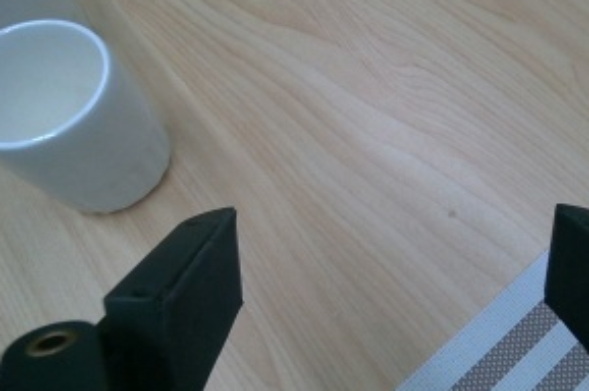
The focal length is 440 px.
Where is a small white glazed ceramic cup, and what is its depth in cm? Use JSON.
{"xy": [45, 104], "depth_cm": 19.6}
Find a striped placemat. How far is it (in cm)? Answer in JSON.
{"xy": [510, 389], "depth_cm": 18.7}
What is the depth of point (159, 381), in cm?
6.7
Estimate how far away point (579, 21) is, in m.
0.270
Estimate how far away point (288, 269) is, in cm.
20.8
